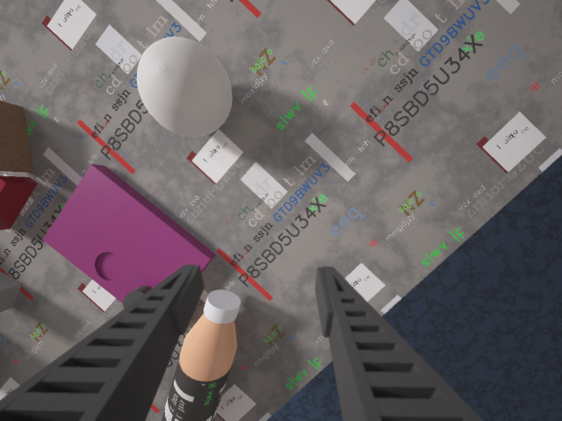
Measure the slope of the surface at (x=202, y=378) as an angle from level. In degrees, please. 13 degrees
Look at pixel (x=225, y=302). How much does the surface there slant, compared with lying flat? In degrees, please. 90 degrees
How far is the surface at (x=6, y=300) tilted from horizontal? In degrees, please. 90 degrees
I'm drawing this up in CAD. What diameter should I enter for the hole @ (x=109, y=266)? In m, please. 0.029m
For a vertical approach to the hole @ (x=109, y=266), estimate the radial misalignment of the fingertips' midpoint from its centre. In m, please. 0.168m
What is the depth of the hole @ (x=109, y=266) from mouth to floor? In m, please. 0.003m
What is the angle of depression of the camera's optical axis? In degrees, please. 83 degrees
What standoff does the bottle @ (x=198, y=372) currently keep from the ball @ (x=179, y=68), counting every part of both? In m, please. 0.137m
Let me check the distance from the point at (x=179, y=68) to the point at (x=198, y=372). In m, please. 0.225m
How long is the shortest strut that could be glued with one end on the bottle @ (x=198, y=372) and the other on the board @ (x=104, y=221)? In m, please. 0.020m
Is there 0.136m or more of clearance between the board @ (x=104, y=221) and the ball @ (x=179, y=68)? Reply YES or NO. NO
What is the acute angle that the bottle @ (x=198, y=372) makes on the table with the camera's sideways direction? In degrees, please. 72 degrees
